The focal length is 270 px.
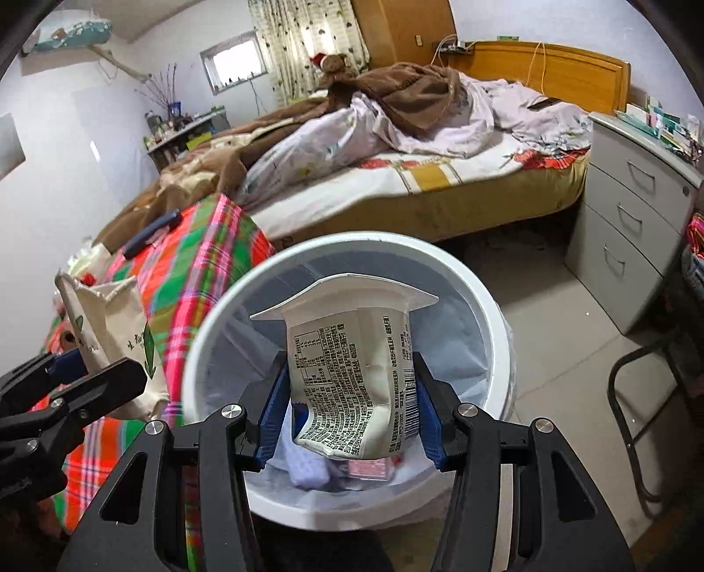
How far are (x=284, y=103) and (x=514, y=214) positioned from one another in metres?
2.311

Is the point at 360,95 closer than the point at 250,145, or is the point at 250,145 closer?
the point at 250,145

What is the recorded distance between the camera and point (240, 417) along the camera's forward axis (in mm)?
71

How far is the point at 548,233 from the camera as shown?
799 mm

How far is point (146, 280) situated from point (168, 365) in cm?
20.3

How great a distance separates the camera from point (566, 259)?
0.712 meters

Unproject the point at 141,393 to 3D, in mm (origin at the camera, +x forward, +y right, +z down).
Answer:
(86, -88, 44)

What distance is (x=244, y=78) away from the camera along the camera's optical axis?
1.832 metres

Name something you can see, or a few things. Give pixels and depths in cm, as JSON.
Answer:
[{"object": "open trash bin", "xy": [497, 317], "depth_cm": 15.3}, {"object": "crushed white printed plastic cup", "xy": [352, 365], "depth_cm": 9.1}]

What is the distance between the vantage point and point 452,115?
690 millimetres

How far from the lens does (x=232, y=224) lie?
412 mm

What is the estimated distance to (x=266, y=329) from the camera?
26.4cm

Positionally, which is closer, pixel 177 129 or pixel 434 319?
pixel 434 319

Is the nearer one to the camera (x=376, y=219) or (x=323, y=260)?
(x=323, y=260)

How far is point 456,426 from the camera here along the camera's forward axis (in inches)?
2.78

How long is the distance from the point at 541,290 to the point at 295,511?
0.895 metres

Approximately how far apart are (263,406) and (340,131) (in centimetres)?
71.3

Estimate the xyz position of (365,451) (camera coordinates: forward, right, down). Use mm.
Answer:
(82, 7, 55)
